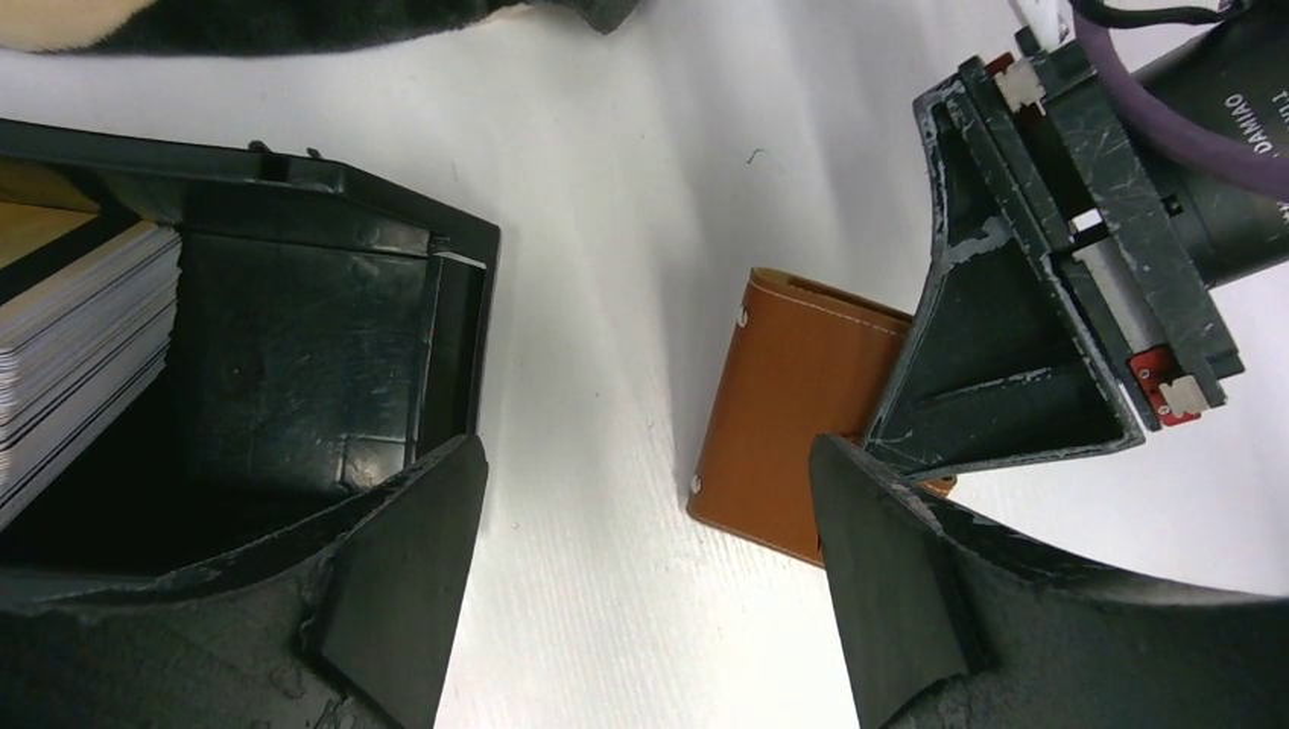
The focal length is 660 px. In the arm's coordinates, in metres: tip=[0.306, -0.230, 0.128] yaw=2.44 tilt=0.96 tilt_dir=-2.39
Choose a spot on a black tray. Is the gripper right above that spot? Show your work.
Black tray: pixel (335, 365)
Where the gripper would land: (601, 432)
Offset right in the picture ~ -0.101 m
Offset up in the picture ~ 0.026 m
Picture right, in the arm's axes = (cos(yaw), sin(yaw)) = (cos(2.44), sin(2.44)) = (-0.764, 0.645)
Picture up, in the arm's axes = (-sin(yaw), cos(yaw)) = (-0.645, -0.764)
Move = offset right * picture right + offset up * picture up = -0.101 * (-0.764, 0.645) + 0.026 * (-0.645, -0.764) = (0.060, -0.085) m
Target = tip + move = (0.306, -0.230) + (0.060, -0.085) = (0.366, -0.315) m
Length of the move = sqrt(0.060**2 + (-0.085)**2) = 0.104 m
Lined up (within 0.02 m)? 0.104 >= 0.02, so no
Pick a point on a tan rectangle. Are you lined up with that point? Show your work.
Tan rectangle: pixel (791, 410)
Where the gripper would land: (601, 432)
Offset right in the picture ~ 0.058 m
Offset up in the picture ~ 0.009 m
Picture right, in the arm's axes = (cos(yaw), sin(yaw)) = (cos(2.44), sin(2.44)) = (-0.764, 0.645)
Picture up, in the arm's axes = (-sin(yaw), cos(yaw)) = (-0.645, -0.764)
Move = offset right * picture right + offset up * picture up = 0.058 * (-0.764, 0.645) + 0.009 * (-0.645, -0.764) = (-0.050, 0.031) m
Target = tip + move = (0.306, -0.230) + (-0.050, 0.031) = (0.256, -0.199) m
Length of the move = sqrt((-0.050)**2 + 0.031**2) = 0.059 m
Lined up (within 0.02 m)? 0.059 >= 0.02, so no
